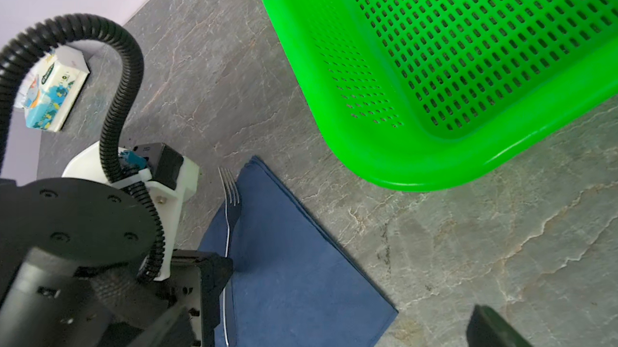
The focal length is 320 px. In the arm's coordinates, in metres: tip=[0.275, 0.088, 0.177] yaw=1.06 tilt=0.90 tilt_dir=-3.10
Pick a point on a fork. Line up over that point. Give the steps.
Fork: at (229, 212)
Spot straight below the gripper: (453, 269)
Offset right in the image ~ -0.229 m
Offset up in the image ~ 0.044 m
Image right, in the arm's axes = (cos(yaw), sin(yaw)) = (cos(1.06), sin(1.06)) = (0.489, 0.872)
Image up, in the arm's axes = (-sin(yaw), cos(yaw)) = (-0.872, 0.489)
Move = offset right * image right + offset up * image up = -0.229 * (0.489, 0.872) + 0.044 * (-0.872, 0.489) = (-0.150, -0.178) m
Goal = tip + move = (0.275, 0.088) + (-0.150, -0.178) = (0.125, -0.090) m
Length of the move = sqrt((-0.150)**2 + (-0.178)**2) = 0.233 m
Lined up to begin with (within 0.02 m)? 0.233 >= 0.02, so no
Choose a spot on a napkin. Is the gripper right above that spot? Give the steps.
Napkin: at (301, 312)
Spot straight below the gripper: (453, 269)
Offset right in the image ~ -0.131 m
Offset up in the image ~ -0.039 m
Image right, in the arm's axes = (cos(yaw), sin(yaw)) = (cos(1.06), sin(1.06)) = (0.489, 0.872)
Image up, in the arm's axes = (-sin(yaw), cos(yaw)) = (-0.872, 0.489)
Move = offset right * image right + offset up * image up = -0.131 * (0.489, 0.872) + (-0.039) * (-0.872, 0.489) = (-0.030, -0.133) m
Goal = tip + move = (0.275, 0.088) + (-0.030, -0.133) = (0.245, -0.045) m
Length of the move = sqrt((-0.030)**2 + (-0.133)**2) = 0.136 m
Lined up (within 0.02 m)? 0.136 >= 0.02, so no
